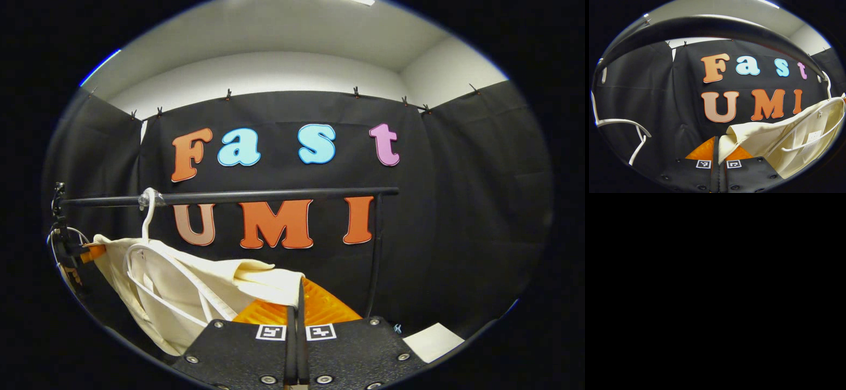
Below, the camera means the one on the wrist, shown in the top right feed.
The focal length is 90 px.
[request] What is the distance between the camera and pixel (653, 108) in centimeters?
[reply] 45.3
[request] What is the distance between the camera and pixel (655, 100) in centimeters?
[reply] 48.5
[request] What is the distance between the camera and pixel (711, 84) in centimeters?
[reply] 72.3
